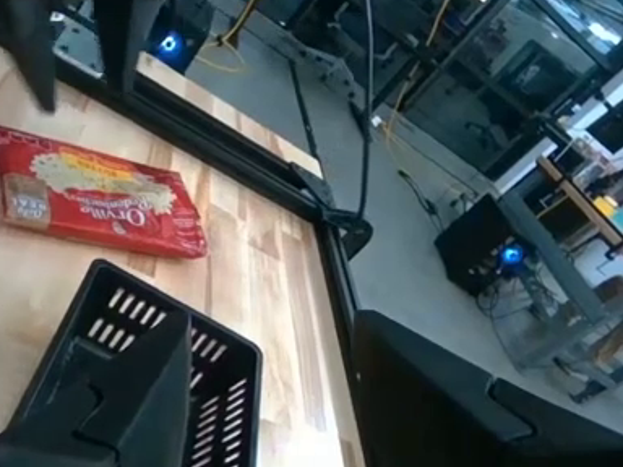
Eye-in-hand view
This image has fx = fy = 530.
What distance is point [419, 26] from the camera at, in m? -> about 4.22 meters
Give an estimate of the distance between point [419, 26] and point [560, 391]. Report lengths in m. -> about 2.75 meters
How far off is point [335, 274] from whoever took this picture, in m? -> about 0.54 meters
